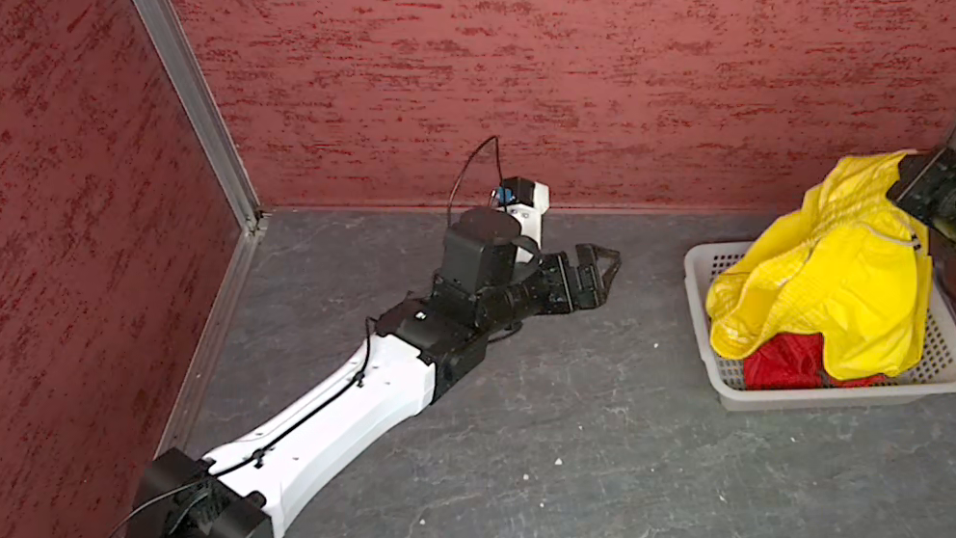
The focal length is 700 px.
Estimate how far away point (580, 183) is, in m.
1.233
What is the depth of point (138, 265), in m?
0.947
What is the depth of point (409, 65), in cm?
104.2
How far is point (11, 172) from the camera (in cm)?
72.2
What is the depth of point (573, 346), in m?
1.062
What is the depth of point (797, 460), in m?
0.948
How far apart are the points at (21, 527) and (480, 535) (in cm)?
49.3
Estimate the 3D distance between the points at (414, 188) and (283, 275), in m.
0.266
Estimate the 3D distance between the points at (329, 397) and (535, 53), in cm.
66.8
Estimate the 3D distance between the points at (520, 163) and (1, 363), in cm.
75.3
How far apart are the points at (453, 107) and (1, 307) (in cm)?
63.5
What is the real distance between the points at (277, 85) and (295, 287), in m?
0.319
